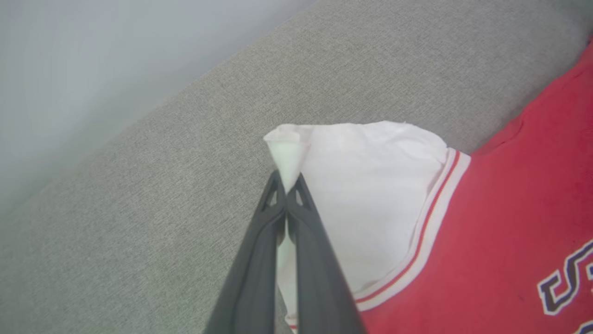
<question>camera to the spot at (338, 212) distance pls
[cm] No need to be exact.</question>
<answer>around 16 centimeters</answer>
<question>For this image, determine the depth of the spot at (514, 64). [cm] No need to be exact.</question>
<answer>around 20 centimeters</answer>
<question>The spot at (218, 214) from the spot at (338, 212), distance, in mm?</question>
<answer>around 95 millimeters</answer>
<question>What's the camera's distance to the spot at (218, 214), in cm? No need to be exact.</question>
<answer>around 18 centimeters</answer>
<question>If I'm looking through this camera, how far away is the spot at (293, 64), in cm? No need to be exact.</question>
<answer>around 23 centimeters</answer>
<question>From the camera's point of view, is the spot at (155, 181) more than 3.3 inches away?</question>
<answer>yes</answer>
